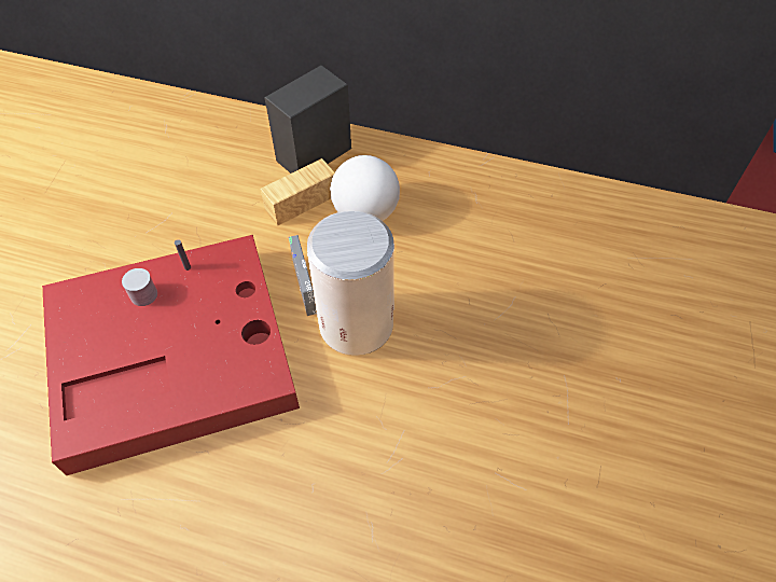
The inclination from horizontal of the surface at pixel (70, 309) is 0°.
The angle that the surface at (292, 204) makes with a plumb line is 0°.
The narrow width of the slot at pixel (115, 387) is 34 millimetres.
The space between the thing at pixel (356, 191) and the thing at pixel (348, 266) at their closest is 65 millimetres.
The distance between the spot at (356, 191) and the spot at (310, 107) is 97 millimetres.
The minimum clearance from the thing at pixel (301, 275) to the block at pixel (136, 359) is 28 millimetres.
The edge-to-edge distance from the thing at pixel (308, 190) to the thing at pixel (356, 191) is 4 millimetres.
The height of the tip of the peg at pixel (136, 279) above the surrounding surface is 24 millimetres.
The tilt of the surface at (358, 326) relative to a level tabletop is 90°.
